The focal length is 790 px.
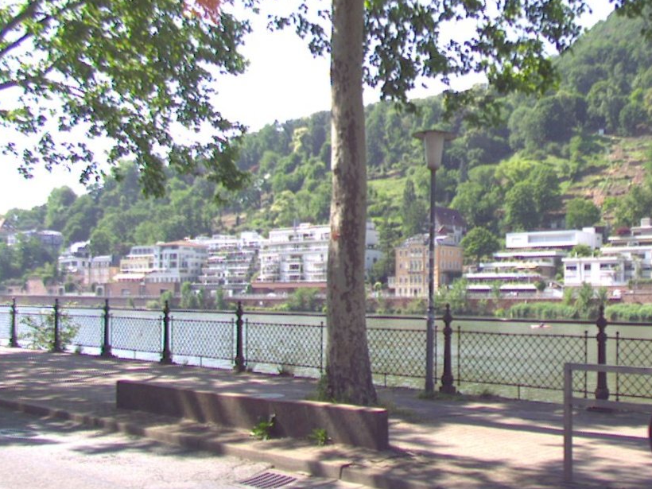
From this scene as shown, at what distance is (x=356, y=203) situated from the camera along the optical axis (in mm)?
9598

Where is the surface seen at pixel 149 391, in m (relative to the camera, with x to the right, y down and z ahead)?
(-2.03, 1.68, 9.47)

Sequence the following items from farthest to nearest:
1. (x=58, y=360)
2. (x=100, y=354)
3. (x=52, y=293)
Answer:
1. (x=52, y=293)
2. (x=100, y=354)
3. (x=58, y=360)

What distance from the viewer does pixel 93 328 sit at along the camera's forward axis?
1908cm

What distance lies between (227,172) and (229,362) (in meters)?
7.87

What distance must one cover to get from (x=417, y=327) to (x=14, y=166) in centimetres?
1423

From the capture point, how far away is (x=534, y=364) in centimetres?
1041

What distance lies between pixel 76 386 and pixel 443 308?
17.6ft

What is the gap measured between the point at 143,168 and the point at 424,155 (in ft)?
42.9

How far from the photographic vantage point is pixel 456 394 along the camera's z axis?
10179 millimetres

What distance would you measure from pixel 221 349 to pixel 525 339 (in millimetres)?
6941

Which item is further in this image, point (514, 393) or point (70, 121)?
point (70, 121)

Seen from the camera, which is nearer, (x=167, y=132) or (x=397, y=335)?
(x=397, y=335)

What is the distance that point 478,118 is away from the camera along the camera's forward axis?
45.9 ft

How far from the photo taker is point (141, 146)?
21.8 meters

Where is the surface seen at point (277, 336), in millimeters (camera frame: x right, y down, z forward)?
(-844, 1622, 14381)

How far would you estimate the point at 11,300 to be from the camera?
883 inches

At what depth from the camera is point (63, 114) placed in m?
22.1

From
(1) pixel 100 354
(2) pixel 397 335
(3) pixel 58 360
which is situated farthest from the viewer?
(1) pixel 100 354

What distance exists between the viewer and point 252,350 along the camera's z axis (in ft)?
49.1

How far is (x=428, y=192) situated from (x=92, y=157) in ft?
38.3

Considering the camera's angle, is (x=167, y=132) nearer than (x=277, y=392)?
No

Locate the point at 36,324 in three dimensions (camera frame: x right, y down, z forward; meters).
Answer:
(-8.15, 2.23, 23.57)
